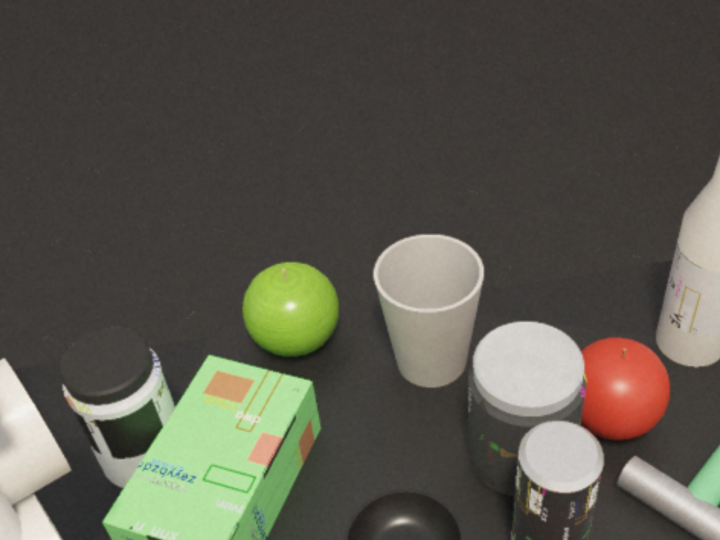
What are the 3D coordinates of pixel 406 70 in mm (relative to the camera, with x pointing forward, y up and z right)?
(2510, 541, 128)

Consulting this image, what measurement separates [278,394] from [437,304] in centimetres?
17.0

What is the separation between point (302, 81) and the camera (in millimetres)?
2508

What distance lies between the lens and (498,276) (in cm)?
192.9

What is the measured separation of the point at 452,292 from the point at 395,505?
0.191m

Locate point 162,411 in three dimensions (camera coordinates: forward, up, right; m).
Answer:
(0.688, -0.105, -0.146)

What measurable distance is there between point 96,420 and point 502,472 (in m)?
0.295

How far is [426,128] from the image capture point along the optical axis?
7.604ft

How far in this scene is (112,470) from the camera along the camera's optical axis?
0.710 meters

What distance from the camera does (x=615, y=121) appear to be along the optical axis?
2284mm

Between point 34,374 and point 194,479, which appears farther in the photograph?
point 34,374

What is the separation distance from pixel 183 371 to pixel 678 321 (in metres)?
0.425

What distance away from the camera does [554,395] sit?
2.020 ft

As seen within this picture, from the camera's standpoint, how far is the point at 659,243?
77.28 inches

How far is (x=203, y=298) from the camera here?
195.2cm

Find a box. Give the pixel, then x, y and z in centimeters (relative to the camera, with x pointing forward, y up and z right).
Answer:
[217,470], at (66.1, -14.4, -10.2)

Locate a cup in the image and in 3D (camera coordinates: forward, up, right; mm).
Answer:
[429,286], at (782, -14, 59)
